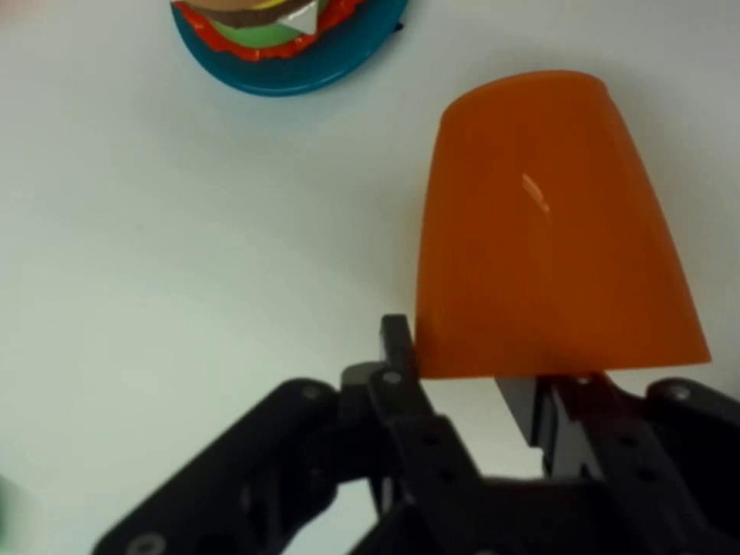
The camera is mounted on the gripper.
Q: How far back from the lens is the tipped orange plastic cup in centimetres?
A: 13.7
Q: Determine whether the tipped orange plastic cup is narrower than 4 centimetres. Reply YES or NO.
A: NO
